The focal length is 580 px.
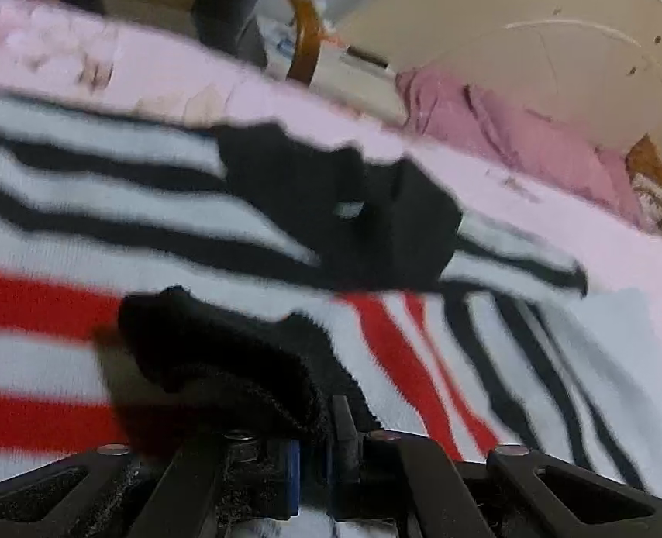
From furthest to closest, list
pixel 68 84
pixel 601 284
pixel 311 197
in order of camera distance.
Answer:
pixel 601 284
pixel 311 197
pixel 68 84

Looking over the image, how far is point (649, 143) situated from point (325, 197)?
222.4 centimetres

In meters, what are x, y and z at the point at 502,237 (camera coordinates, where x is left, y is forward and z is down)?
(-0.115, 0.378, -0.021)

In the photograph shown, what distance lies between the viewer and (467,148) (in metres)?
1.519

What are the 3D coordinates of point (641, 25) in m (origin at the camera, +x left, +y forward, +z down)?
(-1.062, 1.653, -0.826)

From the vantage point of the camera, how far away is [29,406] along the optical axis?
5.85 inches

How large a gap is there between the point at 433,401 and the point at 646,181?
2193mm

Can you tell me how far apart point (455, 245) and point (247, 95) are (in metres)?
0.147

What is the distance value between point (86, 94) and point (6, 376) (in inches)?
5.95

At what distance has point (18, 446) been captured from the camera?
5.47 inches

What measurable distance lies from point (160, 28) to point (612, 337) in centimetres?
100.9

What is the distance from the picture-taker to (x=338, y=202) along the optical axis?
0.296 metres

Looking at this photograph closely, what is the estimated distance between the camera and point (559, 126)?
186.7 cm

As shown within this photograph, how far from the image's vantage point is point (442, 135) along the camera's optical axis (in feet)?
4.949

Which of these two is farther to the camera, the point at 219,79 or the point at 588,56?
the point at 588,56

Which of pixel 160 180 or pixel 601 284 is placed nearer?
pixel 160 180

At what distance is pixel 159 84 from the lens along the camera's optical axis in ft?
0.924

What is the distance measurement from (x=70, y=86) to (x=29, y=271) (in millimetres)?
112

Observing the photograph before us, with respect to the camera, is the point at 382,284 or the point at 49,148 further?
the point at 382,284

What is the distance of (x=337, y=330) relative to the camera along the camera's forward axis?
23.7 centimetres

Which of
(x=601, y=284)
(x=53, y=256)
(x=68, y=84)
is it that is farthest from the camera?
(x=601, y=284)

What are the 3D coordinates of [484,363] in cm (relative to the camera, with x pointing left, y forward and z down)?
(-7.5, 27.5, 4.6)

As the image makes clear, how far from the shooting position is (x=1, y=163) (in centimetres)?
19.5
